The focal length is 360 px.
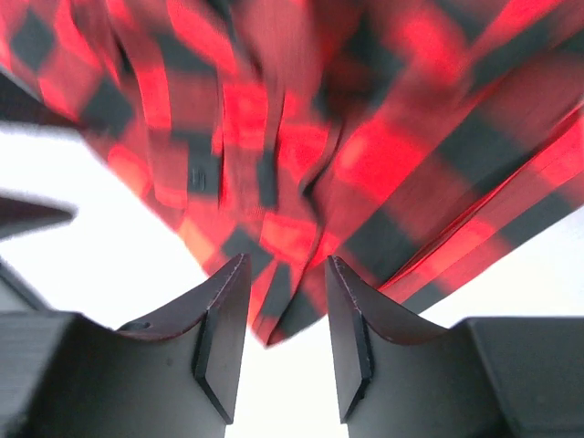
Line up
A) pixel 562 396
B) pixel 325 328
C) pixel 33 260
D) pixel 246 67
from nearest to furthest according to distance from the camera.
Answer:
pixel 562 396 → pixel 246 67 → pixel 325 328 → pixel 33 260

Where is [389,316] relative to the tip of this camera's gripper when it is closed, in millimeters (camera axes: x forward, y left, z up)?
(-68, -25, -4)

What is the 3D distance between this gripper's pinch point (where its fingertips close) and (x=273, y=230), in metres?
0.10

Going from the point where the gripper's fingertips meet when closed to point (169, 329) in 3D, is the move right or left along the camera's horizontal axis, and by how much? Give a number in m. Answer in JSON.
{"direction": "left", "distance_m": 0.021}

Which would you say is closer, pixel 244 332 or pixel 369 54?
pixel 244 332

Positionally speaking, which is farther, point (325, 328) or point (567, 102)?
point (325, 328)

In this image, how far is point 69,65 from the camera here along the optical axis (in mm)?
255

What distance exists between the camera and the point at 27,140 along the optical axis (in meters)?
0.31

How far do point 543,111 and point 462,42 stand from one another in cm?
5.1

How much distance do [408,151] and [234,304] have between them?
0.442 feet

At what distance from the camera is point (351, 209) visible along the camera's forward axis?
0.708 ft

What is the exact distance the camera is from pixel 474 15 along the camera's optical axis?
6.73 inches

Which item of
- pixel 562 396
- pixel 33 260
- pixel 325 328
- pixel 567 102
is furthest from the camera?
pixel 33 260

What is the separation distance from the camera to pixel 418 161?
19.6 centimetres

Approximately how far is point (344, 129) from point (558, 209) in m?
0.12

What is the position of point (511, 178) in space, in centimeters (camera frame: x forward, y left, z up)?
(18.2, -11.2, 2.1)

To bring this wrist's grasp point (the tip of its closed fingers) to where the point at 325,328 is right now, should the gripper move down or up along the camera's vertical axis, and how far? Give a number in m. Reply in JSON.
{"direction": "down", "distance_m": 0.061}

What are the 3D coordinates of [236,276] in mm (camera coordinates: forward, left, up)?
(112, 18, -18)

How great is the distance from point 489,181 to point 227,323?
159 millimetres

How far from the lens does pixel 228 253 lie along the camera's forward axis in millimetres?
261

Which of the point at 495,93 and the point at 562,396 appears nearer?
the point at 562,396

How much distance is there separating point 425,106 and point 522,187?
64 millimetres

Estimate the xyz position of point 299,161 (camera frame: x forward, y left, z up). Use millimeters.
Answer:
(218, -4, 35)

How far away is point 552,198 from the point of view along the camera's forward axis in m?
0.17

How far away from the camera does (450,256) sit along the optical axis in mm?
202

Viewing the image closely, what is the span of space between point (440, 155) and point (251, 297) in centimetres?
15.7

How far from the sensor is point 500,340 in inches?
1.31
